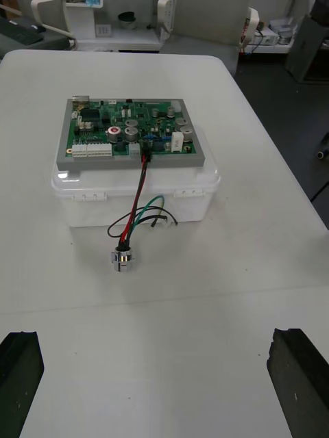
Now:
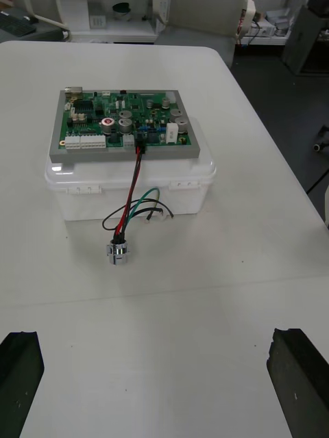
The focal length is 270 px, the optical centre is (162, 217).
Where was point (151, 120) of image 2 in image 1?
[156, 129]
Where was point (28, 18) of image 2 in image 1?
[36, 27]
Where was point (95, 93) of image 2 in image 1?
[102, 102]
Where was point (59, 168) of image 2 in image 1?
[66, 175]
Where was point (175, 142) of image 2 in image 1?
[180, 150]
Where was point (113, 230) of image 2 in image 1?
[118, 238]
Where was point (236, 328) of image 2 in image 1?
[240, 336]
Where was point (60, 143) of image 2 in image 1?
[67, 151]
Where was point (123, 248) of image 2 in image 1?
[128, 255]
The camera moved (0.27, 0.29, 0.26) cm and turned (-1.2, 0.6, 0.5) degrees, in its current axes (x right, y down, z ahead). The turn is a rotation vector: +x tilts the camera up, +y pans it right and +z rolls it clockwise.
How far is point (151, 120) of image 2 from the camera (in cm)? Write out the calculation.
Match in image 1: (156, 129)
Lens distortion: small
Without the rotation = (156, 129) rotated by (1.2, -0.6, -0.5) degrees = (152, 123)
Parallax in y = 123 - 120 = 3 px, too small to triangulate
Depth ≈ 38.5 cm
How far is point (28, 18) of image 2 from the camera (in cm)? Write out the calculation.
Match in image 1: (36, 27)
Lens distortion: too large to triangulate
Depth ≈ 154.1 cm
